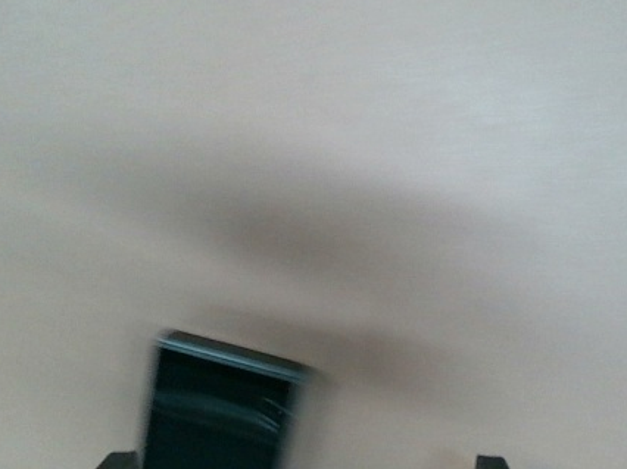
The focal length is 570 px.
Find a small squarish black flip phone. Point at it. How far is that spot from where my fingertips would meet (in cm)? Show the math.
Where the fingertips would meet: at (312, 468), depth ≈ 16.4 cm
Small squarish black flip phone: at (222, 434), depth ≈ 27.1 cm
Ahead = object depth - fingertip depth = 27.1 - 16.4 = 10.7 cm
Right of the fingertips ≈ -5.0 cm
Down from the fingertips ≈ 2.3 cm
Distance = √(ahead² + right² + down²) = √(10.7² + (-5.0)² + 2.3²) = 12.0 cm
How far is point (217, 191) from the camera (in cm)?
27.0
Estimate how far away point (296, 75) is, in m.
0.26
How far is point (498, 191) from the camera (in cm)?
25.6
